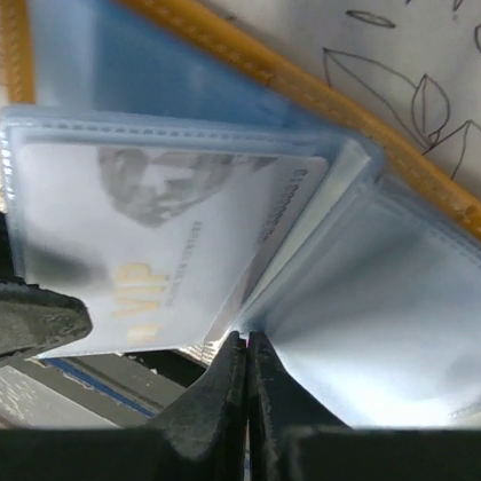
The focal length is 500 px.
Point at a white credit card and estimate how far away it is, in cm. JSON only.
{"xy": [156, 223], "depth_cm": 9.8}
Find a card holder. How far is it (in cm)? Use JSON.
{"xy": [133, 56], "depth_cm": 9.4}
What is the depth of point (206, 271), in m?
0.118
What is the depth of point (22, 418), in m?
0.504
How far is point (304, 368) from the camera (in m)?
0.147
